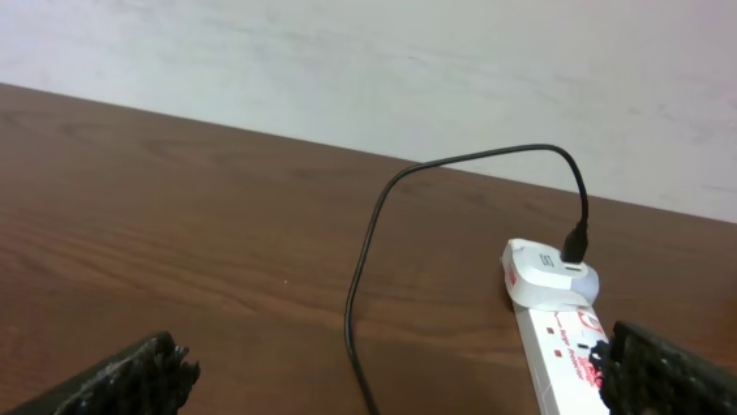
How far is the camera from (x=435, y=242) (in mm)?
455

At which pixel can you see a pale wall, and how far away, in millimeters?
(360,45), 563 millimeters

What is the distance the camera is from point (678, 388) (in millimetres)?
68

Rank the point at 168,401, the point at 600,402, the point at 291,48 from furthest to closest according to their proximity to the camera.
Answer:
the point at 291,48, the point at 600,402, the point at 168,401

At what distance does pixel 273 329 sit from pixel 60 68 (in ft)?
1.885

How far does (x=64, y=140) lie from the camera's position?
528mm

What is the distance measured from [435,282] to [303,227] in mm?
146

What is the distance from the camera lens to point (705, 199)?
600 mm

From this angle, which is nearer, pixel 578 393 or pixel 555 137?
pixel 578 393

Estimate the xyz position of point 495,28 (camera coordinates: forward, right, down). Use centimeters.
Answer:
(53.2, 16.1, -22.8)

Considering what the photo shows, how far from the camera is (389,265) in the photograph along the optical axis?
1.334ft

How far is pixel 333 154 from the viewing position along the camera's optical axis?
608mm

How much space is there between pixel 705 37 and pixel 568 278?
40.7cm

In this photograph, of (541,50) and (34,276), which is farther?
(541,50)

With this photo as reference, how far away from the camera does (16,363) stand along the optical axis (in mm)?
268

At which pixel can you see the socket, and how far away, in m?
(570, 369), 0.290 m

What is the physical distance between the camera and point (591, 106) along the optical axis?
0.561 m

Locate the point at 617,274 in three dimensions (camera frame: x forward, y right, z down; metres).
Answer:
(0.452, 0.274, 0.074)

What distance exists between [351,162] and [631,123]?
0.389m
